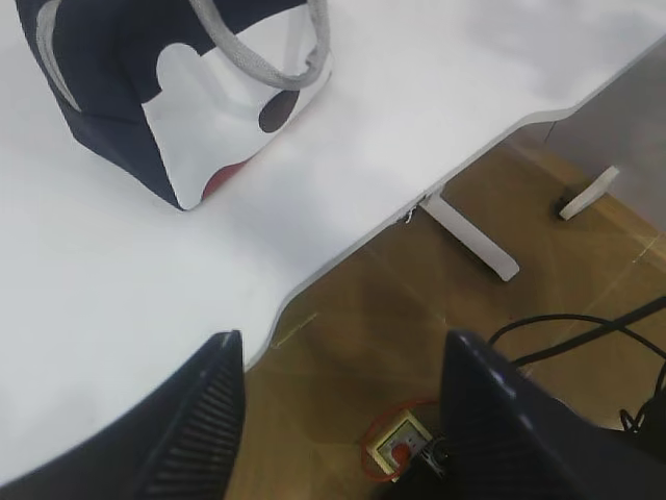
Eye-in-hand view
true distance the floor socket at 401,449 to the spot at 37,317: 82.4 cm
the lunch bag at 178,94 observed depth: 37.3 cm
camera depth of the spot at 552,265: 129.1 cm
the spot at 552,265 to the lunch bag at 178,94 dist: 114.5 cm
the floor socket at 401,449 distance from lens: 104.4 cm
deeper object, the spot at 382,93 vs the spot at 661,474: The spot at 382,93
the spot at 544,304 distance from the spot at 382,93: 88.3 cm
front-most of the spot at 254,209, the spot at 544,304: The spot at 254,209
